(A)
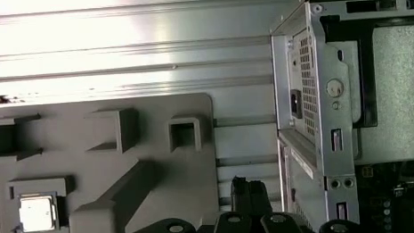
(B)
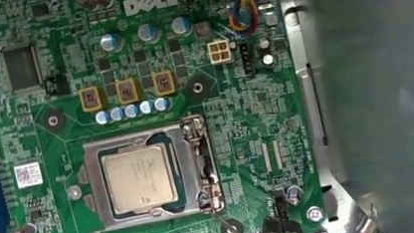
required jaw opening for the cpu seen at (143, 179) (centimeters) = 3
